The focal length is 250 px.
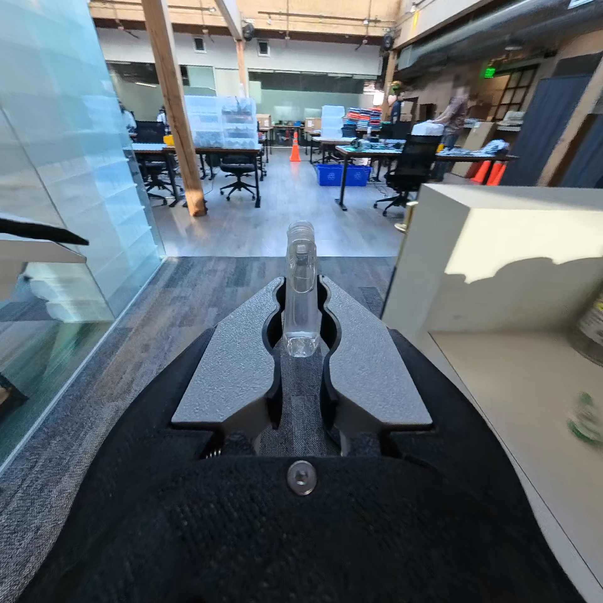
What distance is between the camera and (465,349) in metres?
0.416

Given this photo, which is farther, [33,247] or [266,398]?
[33,247]

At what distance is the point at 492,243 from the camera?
13.66 inches

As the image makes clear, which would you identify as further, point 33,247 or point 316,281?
point 33,247

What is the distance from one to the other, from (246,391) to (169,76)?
3.659 m

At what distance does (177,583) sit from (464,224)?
15.74 inches

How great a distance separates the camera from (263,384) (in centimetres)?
7.3

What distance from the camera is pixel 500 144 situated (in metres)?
3.448

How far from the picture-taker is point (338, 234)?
303.9 cm

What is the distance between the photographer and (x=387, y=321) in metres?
0.570

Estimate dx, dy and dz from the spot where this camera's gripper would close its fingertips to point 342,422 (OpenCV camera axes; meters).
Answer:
(0.012, 0.049, -0.081)

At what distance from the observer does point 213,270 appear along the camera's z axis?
7.447 feet

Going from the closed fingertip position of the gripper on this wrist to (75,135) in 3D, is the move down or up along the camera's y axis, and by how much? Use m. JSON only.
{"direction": "up", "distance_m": 0.884}

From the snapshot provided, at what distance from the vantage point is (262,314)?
0.101 metres

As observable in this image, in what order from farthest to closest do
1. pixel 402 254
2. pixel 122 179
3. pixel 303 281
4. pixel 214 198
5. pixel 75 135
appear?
pixel 214 198
pixel 122 179
pixel 75 135
pixel 402 254
pixel 303 281

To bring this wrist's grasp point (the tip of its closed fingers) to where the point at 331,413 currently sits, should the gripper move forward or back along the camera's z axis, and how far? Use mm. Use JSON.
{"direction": "back", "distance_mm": 79}

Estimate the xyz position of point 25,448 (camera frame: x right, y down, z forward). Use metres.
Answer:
(-1.149, 0.615, 1.054)

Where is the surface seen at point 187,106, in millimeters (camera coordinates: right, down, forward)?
(-1344, -2303, 2995)

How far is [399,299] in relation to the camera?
0.508 metres

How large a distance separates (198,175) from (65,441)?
3026mm

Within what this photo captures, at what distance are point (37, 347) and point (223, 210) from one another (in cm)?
268.7

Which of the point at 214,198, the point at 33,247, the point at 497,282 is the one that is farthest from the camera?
the point at 214,198

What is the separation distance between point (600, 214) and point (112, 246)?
2.143 meters

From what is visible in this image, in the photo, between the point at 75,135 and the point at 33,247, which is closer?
the point at 33,247

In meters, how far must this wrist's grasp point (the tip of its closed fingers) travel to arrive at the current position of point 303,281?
0.024

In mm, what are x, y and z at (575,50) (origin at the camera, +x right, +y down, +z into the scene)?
(4972, -4545, 4585)

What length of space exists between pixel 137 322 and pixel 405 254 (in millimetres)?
1788
